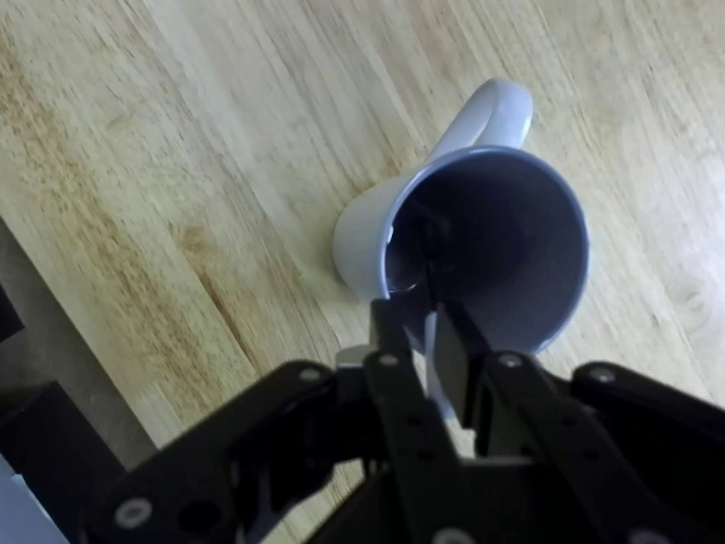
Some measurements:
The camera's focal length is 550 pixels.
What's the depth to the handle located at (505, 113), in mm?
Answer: 226 mm
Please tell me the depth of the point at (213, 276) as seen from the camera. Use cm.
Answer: 30.9 cm
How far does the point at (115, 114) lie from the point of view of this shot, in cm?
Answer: 28.8 cm
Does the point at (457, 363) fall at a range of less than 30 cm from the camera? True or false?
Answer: true
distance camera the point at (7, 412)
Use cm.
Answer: 85.1 cm
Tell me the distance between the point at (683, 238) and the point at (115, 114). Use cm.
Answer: 35.9 cm
